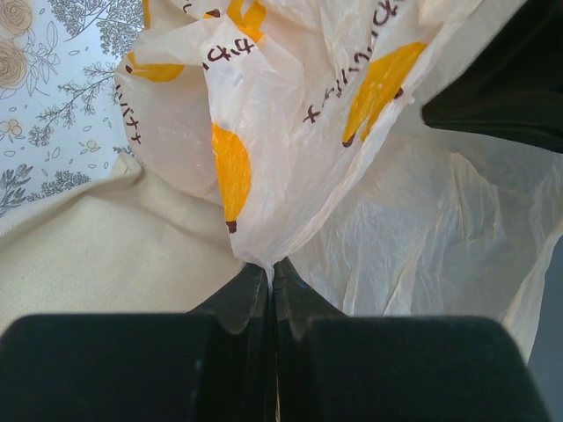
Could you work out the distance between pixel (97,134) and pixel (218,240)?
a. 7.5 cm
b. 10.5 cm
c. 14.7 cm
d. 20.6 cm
c.
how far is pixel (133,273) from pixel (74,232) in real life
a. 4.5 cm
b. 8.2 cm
a.
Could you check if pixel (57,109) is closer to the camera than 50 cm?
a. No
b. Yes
b.
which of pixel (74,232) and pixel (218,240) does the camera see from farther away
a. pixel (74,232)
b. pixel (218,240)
b.
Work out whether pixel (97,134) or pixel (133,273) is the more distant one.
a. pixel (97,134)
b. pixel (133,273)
a.
